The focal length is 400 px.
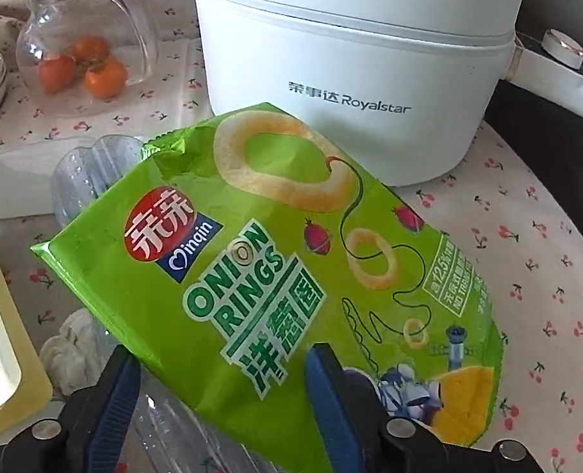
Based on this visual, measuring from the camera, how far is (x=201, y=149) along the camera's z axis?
0.142m

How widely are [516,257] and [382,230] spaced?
0.134 metres

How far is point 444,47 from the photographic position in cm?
16.7

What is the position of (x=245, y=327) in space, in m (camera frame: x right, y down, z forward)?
(-0.013, 0.027, 0.114)

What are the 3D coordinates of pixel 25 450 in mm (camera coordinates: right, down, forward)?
(-51, 43, 56)

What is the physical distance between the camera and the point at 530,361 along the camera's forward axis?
0.191 metres

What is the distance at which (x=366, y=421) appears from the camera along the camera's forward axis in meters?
0.081

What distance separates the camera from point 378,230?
0.165 m

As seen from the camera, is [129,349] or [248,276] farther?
[248,276]

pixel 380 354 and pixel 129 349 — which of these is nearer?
pixel 129 349

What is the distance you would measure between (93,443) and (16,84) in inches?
16.46

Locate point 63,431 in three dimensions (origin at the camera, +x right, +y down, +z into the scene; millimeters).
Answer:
(-46, 41, 65)

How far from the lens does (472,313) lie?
6.53 inches

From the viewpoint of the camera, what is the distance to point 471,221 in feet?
0.826

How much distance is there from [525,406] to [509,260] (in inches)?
3.82

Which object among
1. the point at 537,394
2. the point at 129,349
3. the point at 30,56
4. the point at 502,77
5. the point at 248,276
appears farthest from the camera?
the point at 30,56

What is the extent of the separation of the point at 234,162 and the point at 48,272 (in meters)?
0.142

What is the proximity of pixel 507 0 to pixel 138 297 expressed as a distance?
220 mm

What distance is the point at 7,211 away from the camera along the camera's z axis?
0.704 feet

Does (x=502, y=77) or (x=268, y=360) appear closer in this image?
(x=268, y=360)

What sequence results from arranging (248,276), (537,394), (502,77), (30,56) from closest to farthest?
(248,276) < (537,394) < (502,77) < (30,56)

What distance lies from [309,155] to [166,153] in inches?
2.42

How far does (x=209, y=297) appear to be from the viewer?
4.47 inches
